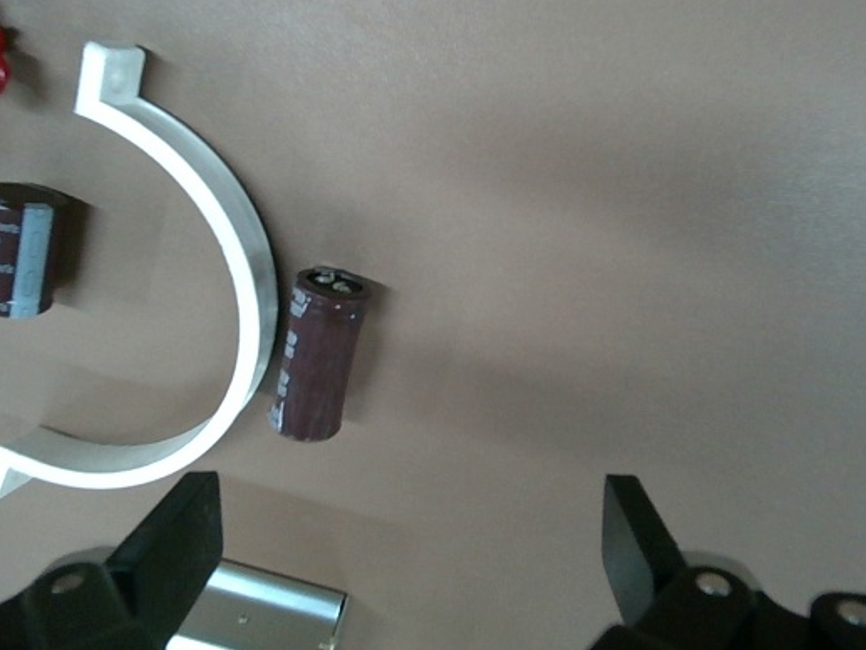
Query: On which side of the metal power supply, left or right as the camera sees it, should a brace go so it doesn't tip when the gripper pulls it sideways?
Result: right
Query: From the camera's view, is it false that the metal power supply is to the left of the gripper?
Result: no
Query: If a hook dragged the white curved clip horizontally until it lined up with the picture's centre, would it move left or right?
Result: right
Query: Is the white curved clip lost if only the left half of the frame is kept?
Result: no
